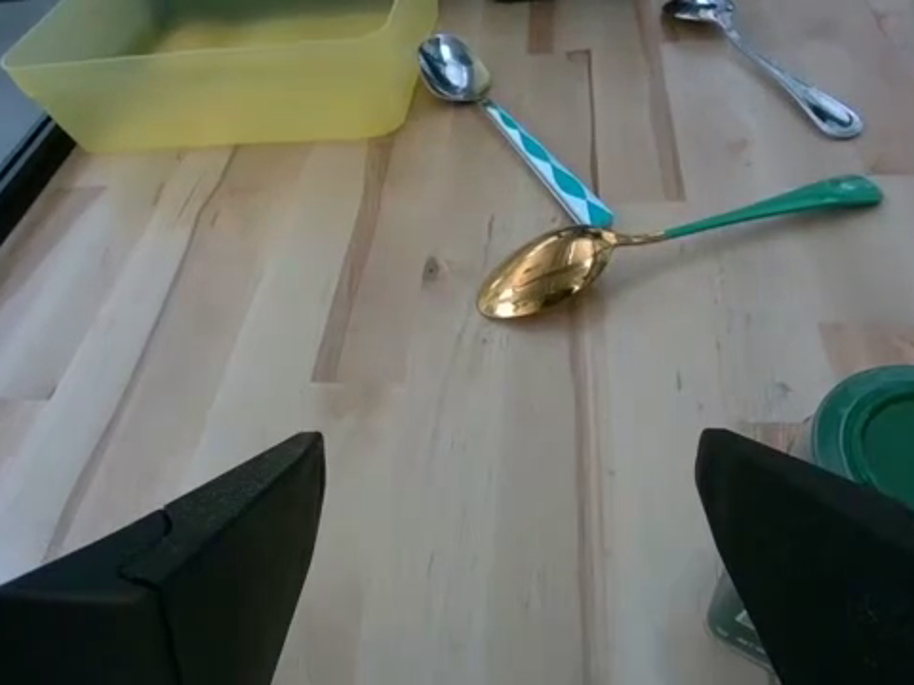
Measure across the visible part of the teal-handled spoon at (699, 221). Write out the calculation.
Actual size ≈ 18.4 cm
Edge pixels: (479, 292), (845, 175)
Apparent size = √((845 - 479)² + (292 - 175)²) = 384 px
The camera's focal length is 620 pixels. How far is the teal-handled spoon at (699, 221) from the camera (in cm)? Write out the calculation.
Distance = focal length · actual size / apparent size = 620 · 18.4 / 384 = 29.7 cm
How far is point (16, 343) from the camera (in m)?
0.32
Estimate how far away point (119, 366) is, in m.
0.30
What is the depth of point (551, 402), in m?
0.25
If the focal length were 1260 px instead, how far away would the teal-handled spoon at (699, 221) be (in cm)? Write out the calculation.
Distance = focal length · actual size / apparent size = 1260 · 18.4 / 384 = 60.4 cm
